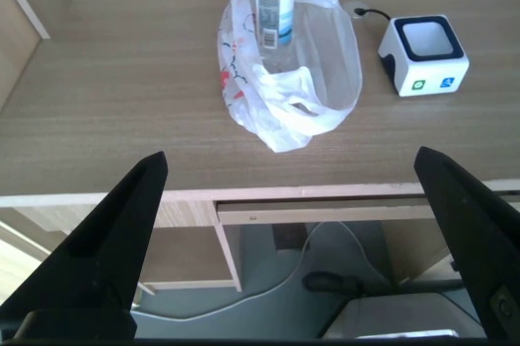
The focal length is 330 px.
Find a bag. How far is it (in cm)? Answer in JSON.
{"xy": [291, 104], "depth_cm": 36.0}
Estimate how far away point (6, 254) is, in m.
0.541
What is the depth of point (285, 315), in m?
0.966
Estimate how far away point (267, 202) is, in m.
0.481
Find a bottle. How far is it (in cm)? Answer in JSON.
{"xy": [277, 9], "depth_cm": 43.8}
